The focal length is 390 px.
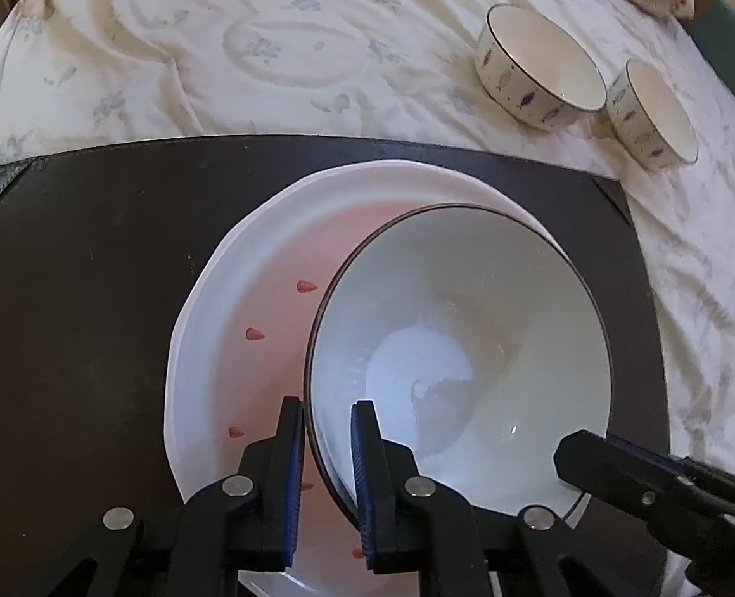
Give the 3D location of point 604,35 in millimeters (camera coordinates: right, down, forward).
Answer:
(329, -350, 360)

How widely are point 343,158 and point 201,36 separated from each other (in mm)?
140

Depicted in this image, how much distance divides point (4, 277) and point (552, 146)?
37.9cm

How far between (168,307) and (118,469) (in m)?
0.08

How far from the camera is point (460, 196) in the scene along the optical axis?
17.2 cm

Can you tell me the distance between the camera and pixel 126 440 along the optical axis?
0.14 m

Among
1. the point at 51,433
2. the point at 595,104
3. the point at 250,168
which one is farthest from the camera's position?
the point at 595,104

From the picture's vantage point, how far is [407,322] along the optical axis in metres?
0.14

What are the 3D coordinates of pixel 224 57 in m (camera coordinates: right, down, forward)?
(-0.088, -0.158, 0.206)

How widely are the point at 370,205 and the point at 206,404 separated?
0.10 metres

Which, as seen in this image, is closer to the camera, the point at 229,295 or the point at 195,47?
the point at 229,295

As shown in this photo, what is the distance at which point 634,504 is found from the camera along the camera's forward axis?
8.7cm

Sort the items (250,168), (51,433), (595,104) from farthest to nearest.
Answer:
1. (595,104)
2. (250,168)
3. (51,433)

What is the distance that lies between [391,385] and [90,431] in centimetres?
13.7

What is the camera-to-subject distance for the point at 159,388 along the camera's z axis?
5.98 inches

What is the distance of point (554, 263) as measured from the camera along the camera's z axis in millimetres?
133

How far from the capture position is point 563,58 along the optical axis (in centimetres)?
26.4

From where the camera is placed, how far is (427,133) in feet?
0.77

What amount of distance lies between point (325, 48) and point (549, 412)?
10.12 inches

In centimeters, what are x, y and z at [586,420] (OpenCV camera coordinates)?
(8.4, 4.4, 12.6)

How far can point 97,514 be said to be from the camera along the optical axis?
0.13 m

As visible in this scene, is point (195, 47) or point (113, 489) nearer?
point (113, 489)
